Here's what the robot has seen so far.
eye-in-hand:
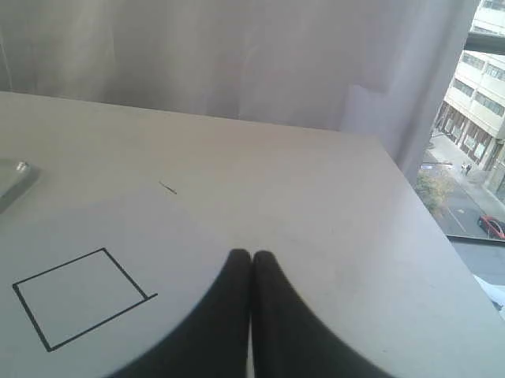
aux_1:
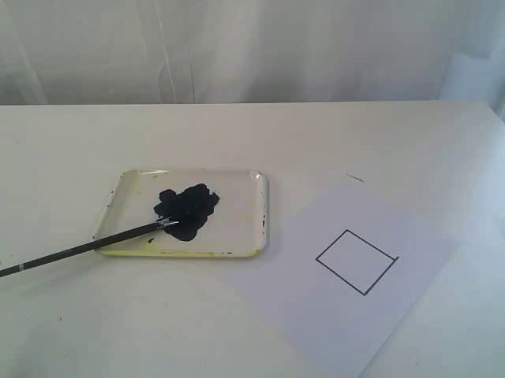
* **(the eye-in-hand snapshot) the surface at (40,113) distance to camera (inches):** 25.0
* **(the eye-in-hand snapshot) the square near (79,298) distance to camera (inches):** 12.7
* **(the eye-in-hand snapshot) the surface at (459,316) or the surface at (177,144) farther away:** surface at (177,144)
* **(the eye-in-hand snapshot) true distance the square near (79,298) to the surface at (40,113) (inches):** 16.6
